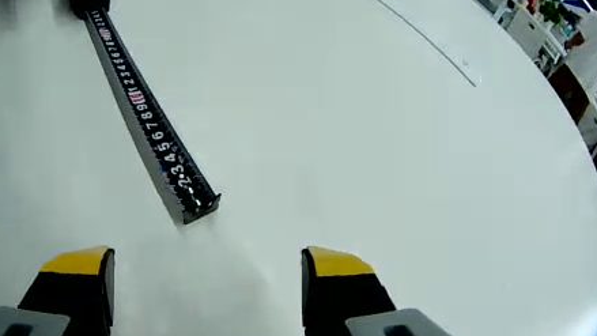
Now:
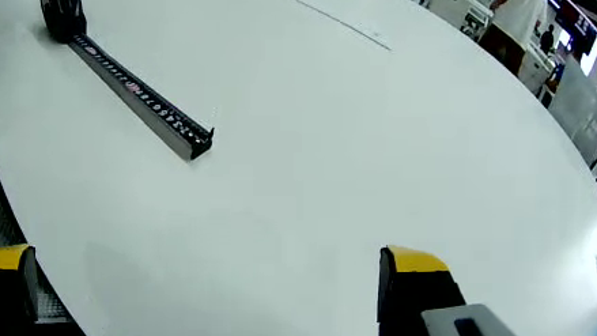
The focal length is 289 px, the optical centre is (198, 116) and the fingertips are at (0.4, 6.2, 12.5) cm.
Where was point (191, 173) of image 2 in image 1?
[182, 241]
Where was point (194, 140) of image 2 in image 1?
[193, 201]
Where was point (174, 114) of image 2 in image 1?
[177, 153]
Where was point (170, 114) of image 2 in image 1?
[172, 152]
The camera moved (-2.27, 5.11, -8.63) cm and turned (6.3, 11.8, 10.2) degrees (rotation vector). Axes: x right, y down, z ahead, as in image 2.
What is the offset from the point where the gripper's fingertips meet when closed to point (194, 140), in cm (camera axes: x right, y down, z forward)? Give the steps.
In image 1: (193, 201)
Lens distortion: small
Without the rotation = (193, 201) rotated by (-6.3, -11.8, -10.2) degrees = (150, 244)
Disparity in y = 244 - 140 = 104 px
Pixels from centre = 244 - 116 = 128 px
Depth = (focal length · move down - pixels from centre · move ahead) / disparity = (289 · 5.11 - 128 · (-8.63)) / 104 = (1476.79 - (-1104.64)) / 104 = 2581.43 / 104 = 24.8 cm
Right of the camera = (x - centre x) · depth / focal length = (194 - 198) · 24.8 / 289 = -0.3 cm
Down from the camera = (y - centre y) · depth / focal length = (140 - 116) · 24.8 / 289 = 2.1 cm
From the fingertips = (right, down, depth) - fingertips = (-0.3, 2.1, 24.8) - (0.4, 6.2, 12.5) = (-0.7, -4.1, 12.3) cm
Would the fingertips close on that exact spot? no
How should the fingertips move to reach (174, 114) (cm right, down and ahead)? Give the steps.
In image 1: (177, 153)
Lens distortion: small
Without the rotation = (177, 153) rotated by (-6.3, -11.8, -10.2) degrees = (125, 197)
Disparity in y = 197 - 114 = 83 px
Pixels from centre = 197 - 116 = 81 px
Depth = (focal length · move down - pixels from centre · move ahead) / disparity = (289 · 5.11 - 81 · (-8.63)) / 83 = (1476.79 - (-699.03)) / 83 = 2175.82 / 83 = 26.2 cm
Right of the camera = (x - centre x) · depth / focal length = (174 - 198) · 26.2 / 289 = -2.2 cm
Down from the camera = (y - centre y) · depth / focal length = (114 - 116) · 26.2 / 289 = -0.2 cm
From the fingertips = (right, down, depth) - fingertips = (-2.2, -0.2, 26.2) - (0.4, 6.2, 12.5) = (-2.6, -6.4, 13.7) cm
Would the fingertips close on that exact spot? no
